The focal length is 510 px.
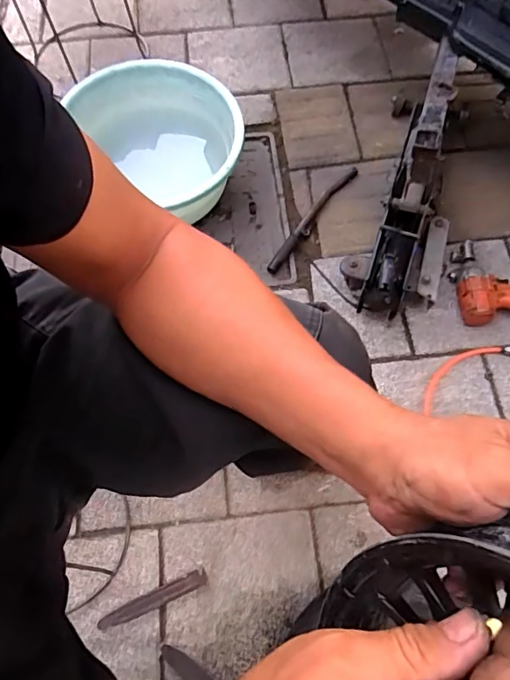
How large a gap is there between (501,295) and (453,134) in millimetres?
399

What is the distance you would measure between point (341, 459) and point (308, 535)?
0.565 m

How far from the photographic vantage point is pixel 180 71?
1.081 metres

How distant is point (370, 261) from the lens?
944 mm

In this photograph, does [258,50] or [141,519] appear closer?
[141,519]

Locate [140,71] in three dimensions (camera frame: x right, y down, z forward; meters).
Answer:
(-0.224, -0.532, 1.075)

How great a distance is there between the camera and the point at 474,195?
110.4cm

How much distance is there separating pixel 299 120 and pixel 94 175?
0.994m

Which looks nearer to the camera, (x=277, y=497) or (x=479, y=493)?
(x=479, y=493)

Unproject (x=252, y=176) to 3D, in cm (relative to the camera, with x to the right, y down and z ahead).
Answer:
(0.1, -35.9, 117.3)

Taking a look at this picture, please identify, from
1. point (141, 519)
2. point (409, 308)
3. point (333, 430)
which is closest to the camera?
point (333, 430)

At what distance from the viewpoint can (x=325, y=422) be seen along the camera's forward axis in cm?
30.1

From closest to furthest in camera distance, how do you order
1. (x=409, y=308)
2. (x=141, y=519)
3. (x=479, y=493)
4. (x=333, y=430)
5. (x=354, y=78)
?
(x=479, y=493)
(x=333, y=430)
(x=141, y=519)
(x=409, y=308)
(x=354, y=78)

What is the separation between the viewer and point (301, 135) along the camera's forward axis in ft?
3.934

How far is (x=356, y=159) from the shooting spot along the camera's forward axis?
1161 millimetres

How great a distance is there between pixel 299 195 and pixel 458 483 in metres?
0.981

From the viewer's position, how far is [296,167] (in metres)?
1.174

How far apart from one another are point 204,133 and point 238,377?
969mm

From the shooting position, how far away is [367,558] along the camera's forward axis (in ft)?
0.840

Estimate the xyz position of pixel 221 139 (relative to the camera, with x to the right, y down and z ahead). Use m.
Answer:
(-0.067, -0.433, 1.161)

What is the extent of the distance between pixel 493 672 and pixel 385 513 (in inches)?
4.21

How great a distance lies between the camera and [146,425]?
424mm
